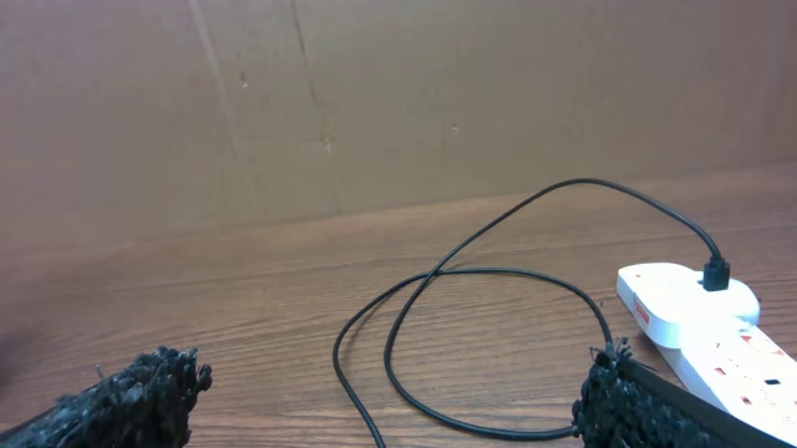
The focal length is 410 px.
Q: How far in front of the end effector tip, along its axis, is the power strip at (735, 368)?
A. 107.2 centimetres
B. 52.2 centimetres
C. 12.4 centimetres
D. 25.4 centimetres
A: C. 12.4 centimetres
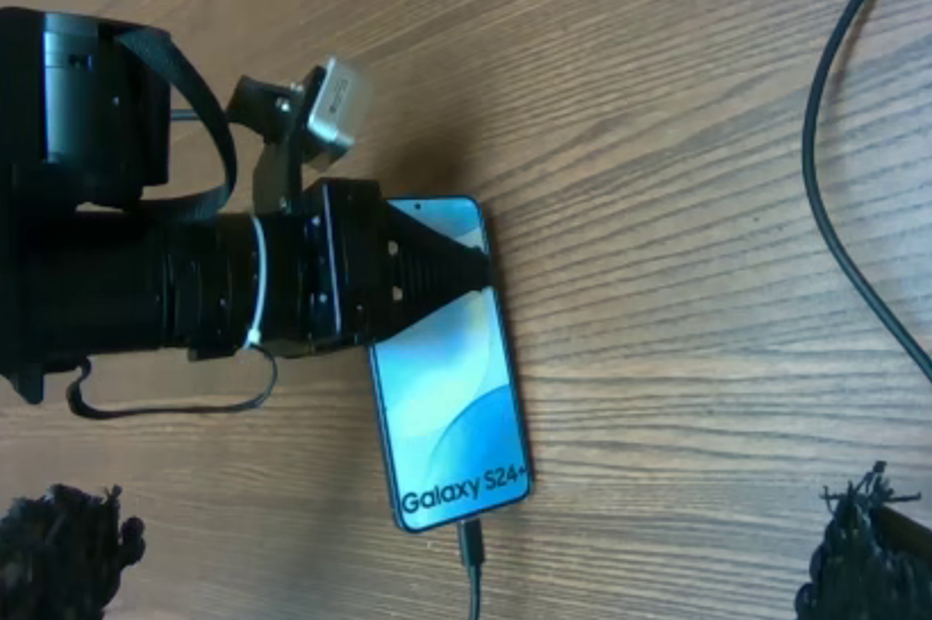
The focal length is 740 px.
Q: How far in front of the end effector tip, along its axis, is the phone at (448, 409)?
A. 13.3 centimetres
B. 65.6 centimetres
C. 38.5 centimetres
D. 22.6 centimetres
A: D. 22.6 centimetres
